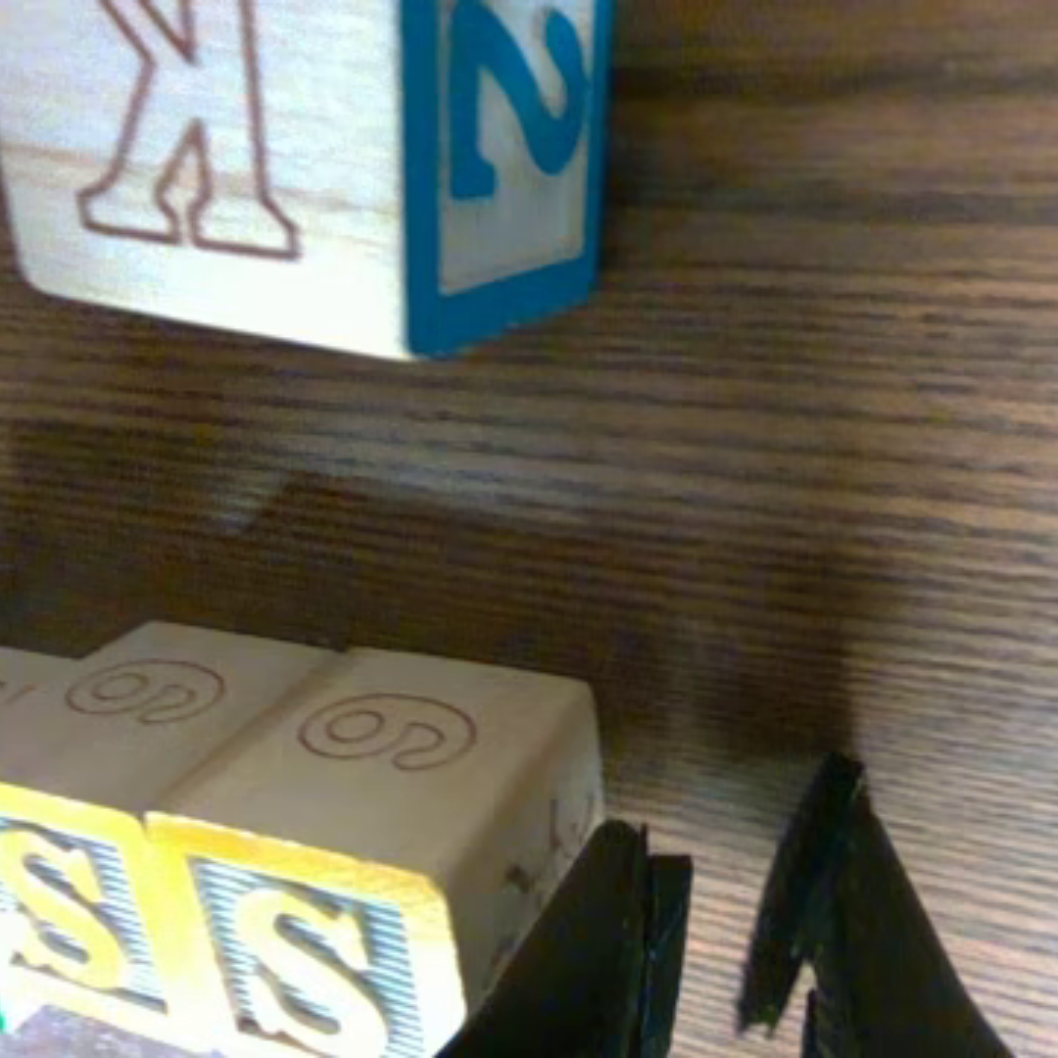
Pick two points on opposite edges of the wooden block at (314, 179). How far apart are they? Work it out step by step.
True size: about 4.1 cm
Edge pixels: (4, 179), (601, 179)
Size in the image = 601 - 4 = 597 px
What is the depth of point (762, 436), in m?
0.085
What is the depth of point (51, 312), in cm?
10.7
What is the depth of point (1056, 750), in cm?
8.7
